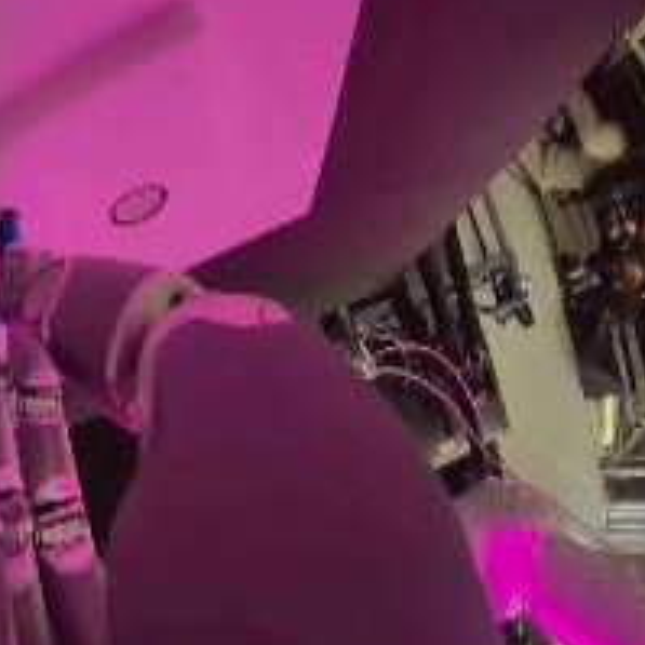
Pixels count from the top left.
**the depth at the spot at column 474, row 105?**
The spot at column 474, row 105 sits about 25.0 cm away.

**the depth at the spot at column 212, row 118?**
The spot at column 212, row 118 sits about 14.0 cm away.

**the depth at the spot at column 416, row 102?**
The spot at column 416, row 102 sits about 21.4 cm away.

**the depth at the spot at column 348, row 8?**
The spot at column 348, row 8 sits about 13.2 cm away.

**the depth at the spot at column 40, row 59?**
The spot at column 40, row 59 sits about 8.0 cm away.

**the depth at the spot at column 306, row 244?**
The spot at column 306, row 244 sits about 32.7 cm away.

